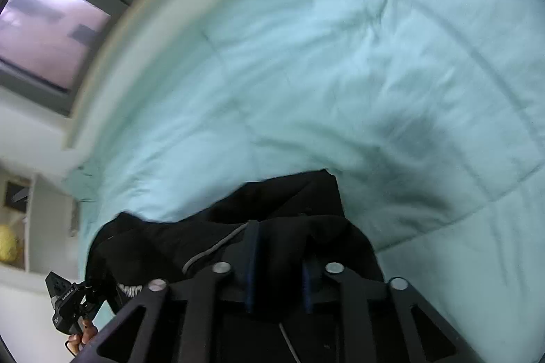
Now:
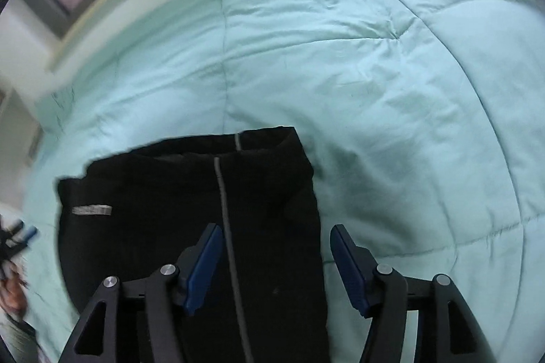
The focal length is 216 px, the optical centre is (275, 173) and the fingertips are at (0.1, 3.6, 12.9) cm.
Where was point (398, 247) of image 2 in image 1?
[439, 219]
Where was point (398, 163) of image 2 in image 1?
[418, 141]
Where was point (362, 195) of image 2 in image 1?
[394, 181]
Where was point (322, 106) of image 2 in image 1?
[335, 111]
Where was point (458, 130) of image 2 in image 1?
[463, 91]
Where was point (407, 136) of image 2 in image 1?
[419, 113]
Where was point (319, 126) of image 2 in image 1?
[338, 131]
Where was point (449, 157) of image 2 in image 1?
[462, 120]
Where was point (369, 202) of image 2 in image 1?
[402, 186]
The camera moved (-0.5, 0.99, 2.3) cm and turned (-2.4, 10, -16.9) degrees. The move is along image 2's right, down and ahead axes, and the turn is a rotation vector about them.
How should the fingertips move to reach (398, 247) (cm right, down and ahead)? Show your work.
Match in image 1: (439, 219)
Lens distortion: too large to triangulate
Depth ≈ 19.4 cm
Right of the camera ≈ 13.1 cm
Down from the camera ≈ 7.9 cm
Offset = (right, down, depth) − fingertips = (13.1, 7.9, 19.4) − (0.1, 3.6, 12.9) = (13.0, 4.3, 6.5) cm
Between the fingers? no
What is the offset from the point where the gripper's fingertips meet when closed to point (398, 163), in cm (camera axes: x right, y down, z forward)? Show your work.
Match in image 1: (418, 141)
Lens distortion: too large to triangulate
Depth ≈ 21.6 cm
Right of the camera ≈ 13.9 cm
Down from the camera ≈ -1.1 cm
Offset = (right, down, depth) − fingertips = (13.9, -1.1, 21.6) − (0.1, 3.6, 12.9) = (13.8, -4.7, 8.7) cm
Between the fingers? no
